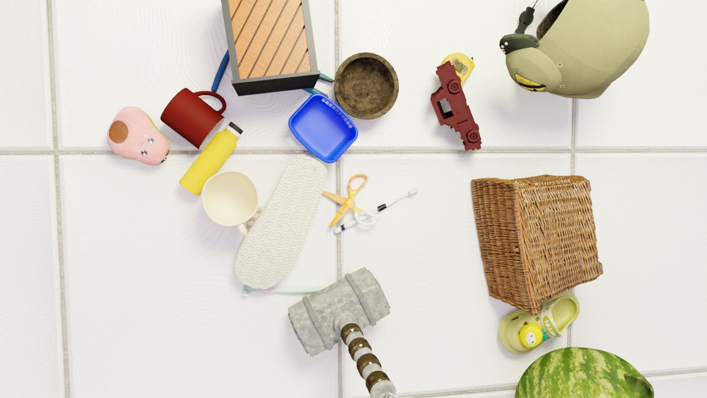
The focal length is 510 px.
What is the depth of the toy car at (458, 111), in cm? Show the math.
Edge pixels: (437, 67), (468, 150)
Real span parallel to the image plane ≈ 17.0 cm
Span in pixels = sqrt((468 - 437)^2 + (150 - 67)^2) = 89 px
Depth = focal length * real span / span in pixels = 510 * 17.0 / 89 = 97.4 cm
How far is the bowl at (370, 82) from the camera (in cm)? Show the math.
Edge pixels: (366, 52), (366, 119)
Real span parallel to the image plane ≈ 12.5 cm
Span in pixels = 119 - 52 = 67 px
Depth = focal length * real span / span in pixels = 510 * 12.5 / 67 = 95.1 cm
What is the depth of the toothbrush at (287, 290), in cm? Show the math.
Edge pixels: (241, 290), (319, 290)
Real span parallel to the image plane ≈ 14.9 cm
Span in pixels = 319 - 241 = 78 px
Depth = focal length * real span / span in pixels = 510 * 14.9 / 78 = 97.4 cm
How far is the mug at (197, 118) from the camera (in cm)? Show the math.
Edge pixels: (218, 93), (184, 139)
Real span parallel to the image plane ≈ 10.0 cm
Span in pixels = sqrt((218 - 184)^2 + (139 - 93)^2) = 57 px
Depth = focal length * real span / span in pixels = 510 * 10.0 / 57 = 89.5 cm
